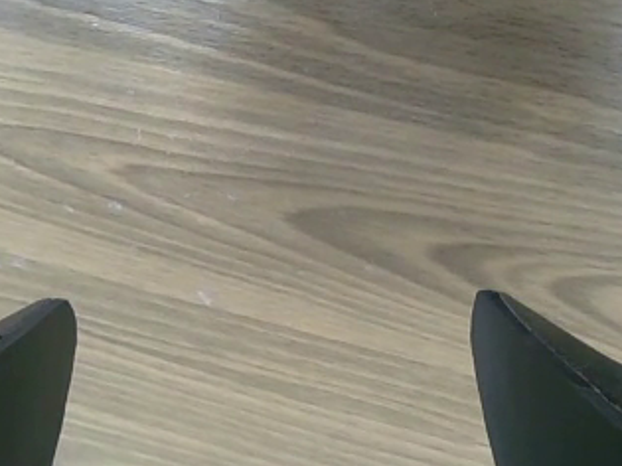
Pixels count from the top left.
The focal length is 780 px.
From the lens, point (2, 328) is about 12.2 cm away.
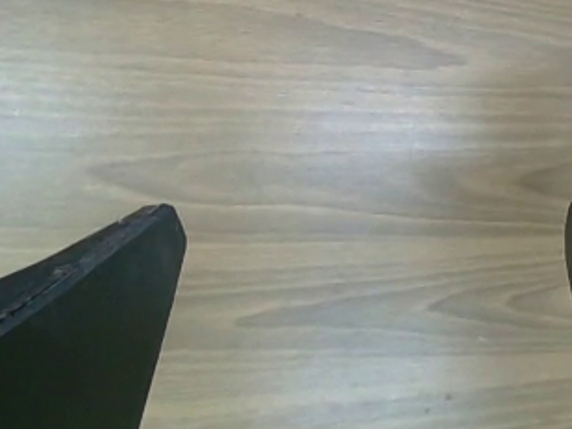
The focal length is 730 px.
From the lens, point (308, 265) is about 35.6 cm away.
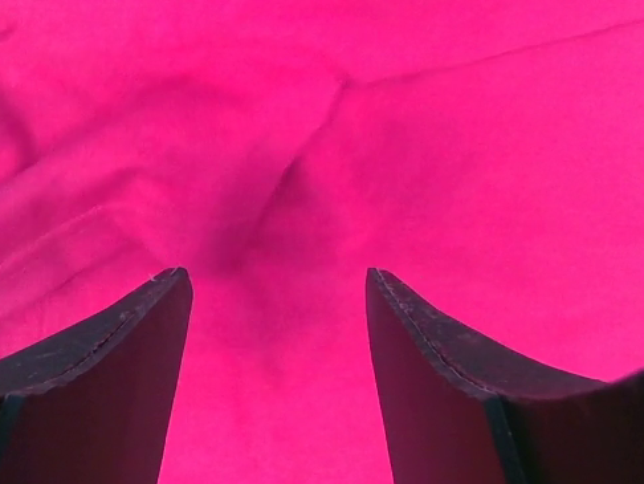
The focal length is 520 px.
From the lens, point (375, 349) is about 13.7 cm away.
